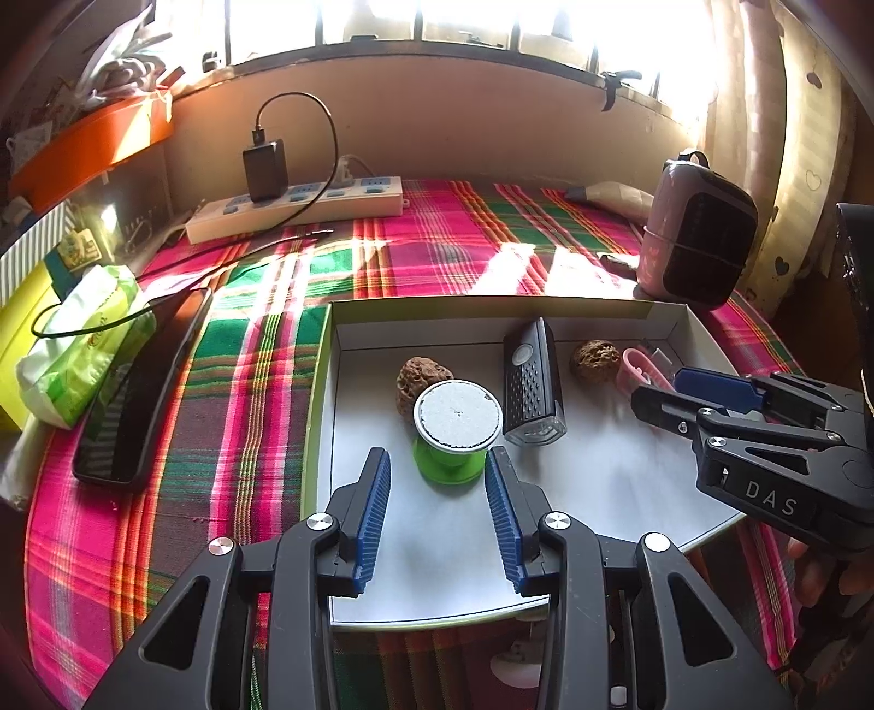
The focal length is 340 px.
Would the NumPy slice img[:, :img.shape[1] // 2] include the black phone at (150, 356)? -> yes
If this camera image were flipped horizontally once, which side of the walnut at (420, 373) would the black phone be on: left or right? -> right
